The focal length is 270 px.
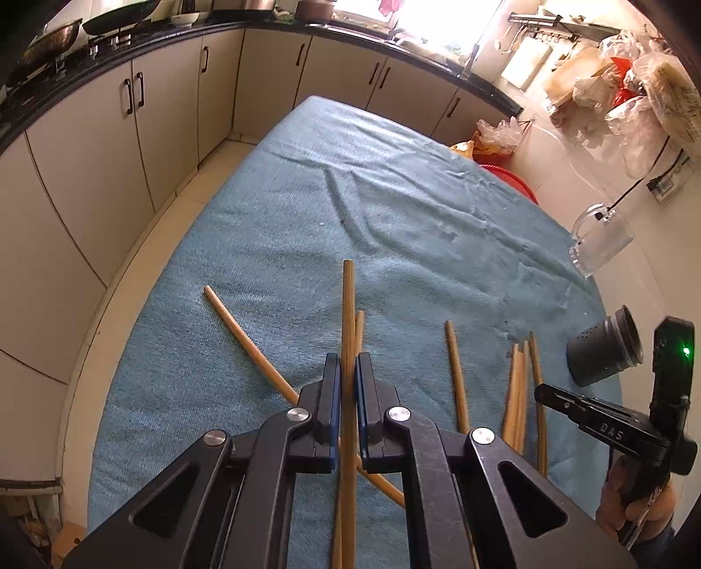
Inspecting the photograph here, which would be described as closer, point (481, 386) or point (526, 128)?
point (481, 386)

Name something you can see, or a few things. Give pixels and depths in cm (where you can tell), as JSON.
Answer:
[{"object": "lone chopstick", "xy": [455, 372], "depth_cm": 19.4}, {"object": "dark grey utensil holder", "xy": [603, 350]}, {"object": "clear glass mug", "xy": [603, 241]}, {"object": "single wooden chopstick", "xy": [348, 306]}, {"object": "blue towel", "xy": [394, 218], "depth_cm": 26.3}]

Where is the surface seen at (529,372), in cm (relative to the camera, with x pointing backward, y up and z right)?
(-22.5, -8.4, 18.9)

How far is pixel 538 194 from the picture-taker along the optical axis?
804mm

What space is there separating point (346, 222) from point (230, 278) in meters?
0.12

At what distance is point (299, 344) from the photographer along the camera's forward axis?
170mm

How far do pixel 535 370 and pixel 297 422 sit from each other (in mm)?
265

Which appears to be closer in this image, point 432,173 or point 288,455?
point 288,455

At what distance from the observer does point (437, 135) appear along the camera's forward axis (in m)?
1.19

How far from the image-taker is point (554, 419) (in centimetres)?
20.5

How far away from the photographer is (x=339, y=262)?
0.21 metres

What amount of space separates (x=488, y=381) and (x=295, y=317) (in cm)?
17.1

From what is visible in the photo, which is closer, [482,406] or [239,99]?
[482,406]

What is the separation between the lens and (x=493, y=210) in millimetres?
359

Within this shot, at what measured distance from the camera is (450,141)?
47.06 inches

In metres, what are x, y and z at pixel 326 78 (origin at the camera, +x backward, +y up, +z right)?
(-1.013, 1.046, -0.108)

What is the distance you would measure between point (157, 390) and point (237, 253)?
113mm

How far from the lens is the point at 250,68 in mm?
965
